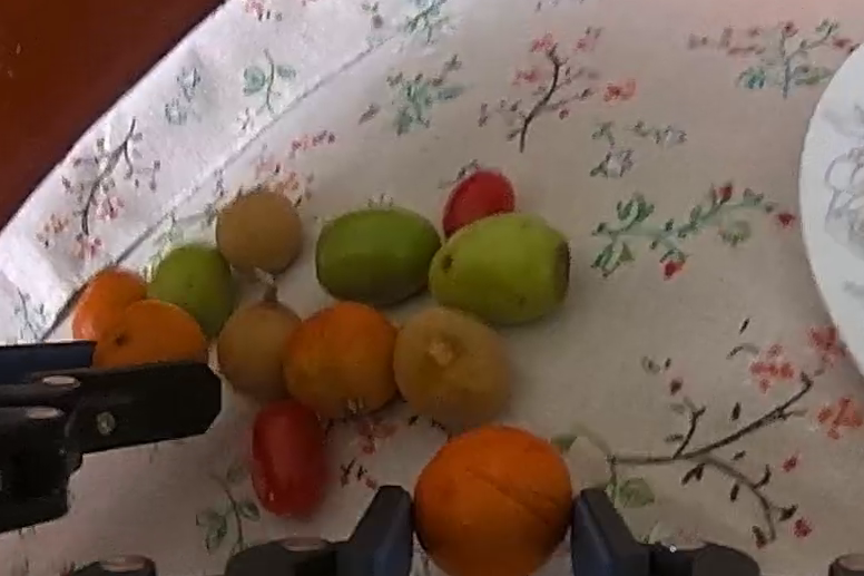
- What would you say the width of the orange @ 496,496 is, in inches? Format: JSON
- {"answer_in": 1.0}
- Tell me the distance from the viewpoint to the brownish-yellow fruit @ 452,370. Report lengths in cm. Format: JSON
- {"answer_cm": 19.3}
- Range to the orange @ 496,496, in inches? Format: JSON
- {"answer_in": 5.3}
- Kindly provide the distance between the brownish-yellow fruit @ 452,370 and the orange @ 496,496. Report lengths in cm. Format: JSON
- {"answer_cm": 6.1}
